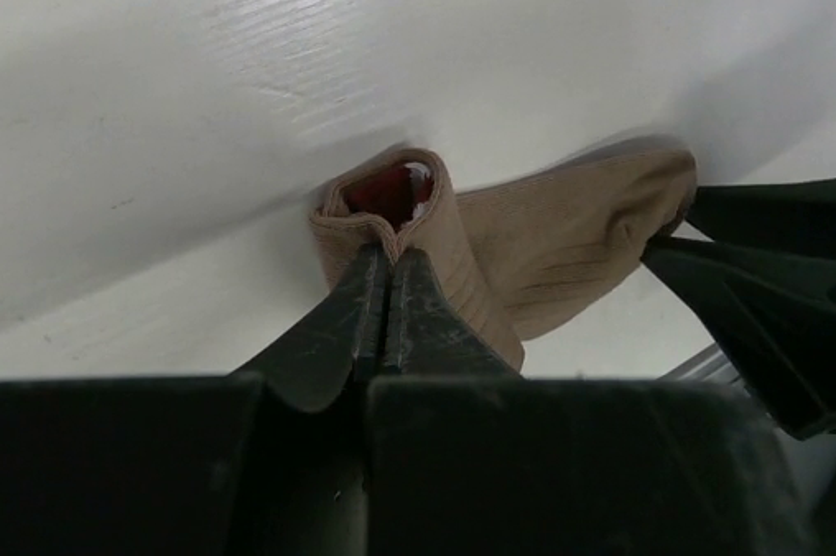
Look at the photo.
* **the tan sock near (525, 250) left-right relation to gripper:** right
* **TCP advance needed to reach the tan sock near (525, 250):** 3 cm
